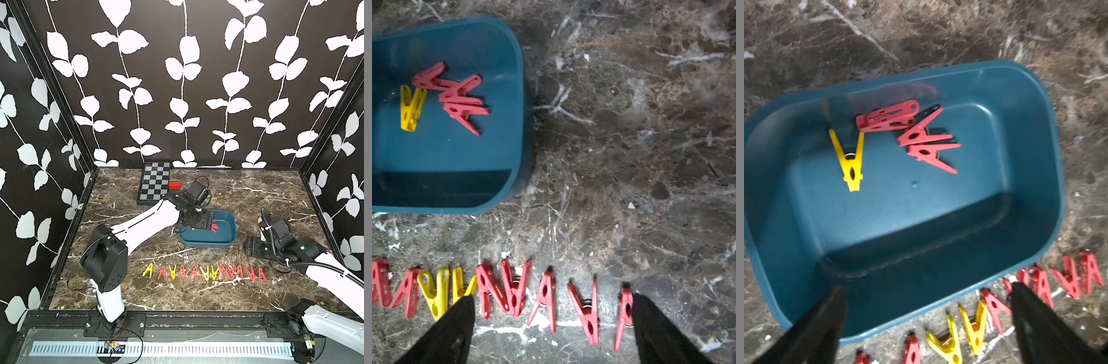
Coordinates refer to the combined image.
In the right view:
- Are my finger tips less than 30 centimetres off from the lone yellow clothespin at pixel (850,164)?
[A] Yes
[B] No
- [A]
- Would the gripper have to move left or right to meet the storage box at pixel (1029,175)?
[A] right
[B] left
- [A]
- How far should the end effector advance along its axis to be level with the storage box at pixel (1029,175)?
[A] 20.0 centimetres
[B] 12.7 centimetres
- [B]
